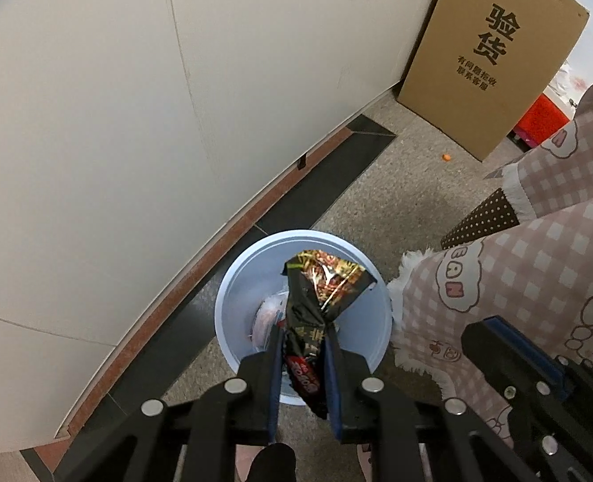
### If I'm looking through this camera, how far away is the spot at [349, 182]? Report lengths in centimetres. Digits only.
77.3

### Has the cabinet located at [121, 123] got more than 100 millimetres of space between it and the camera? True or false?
True

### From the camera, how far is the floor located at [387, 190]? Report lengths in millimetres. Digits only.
773

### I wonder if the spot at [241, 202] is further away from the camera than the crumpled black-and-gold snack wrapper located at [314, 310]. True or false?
True

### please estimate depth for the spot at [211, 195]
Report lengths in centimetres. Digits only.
48.6

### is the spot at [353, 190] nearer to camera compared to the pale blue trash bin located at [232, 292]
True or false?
False

